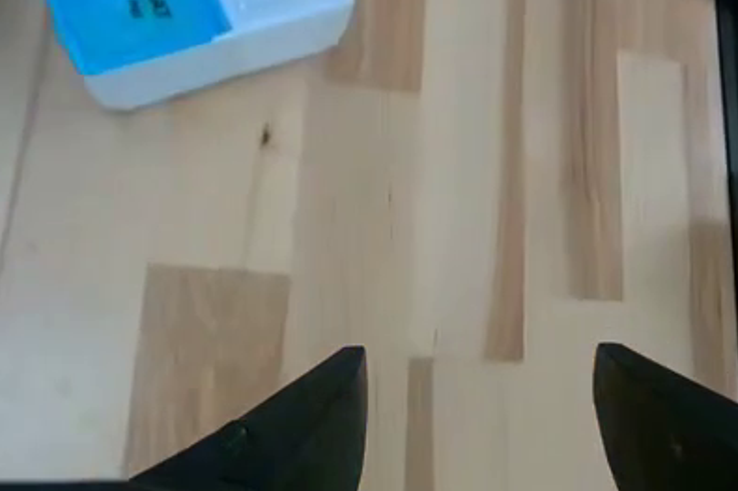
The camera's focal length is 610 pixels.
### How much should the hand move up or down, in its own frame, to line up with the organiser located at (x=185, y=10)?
Up 2.6 in

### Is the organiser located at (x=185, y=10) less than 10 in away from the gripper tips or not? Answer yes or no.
Yes

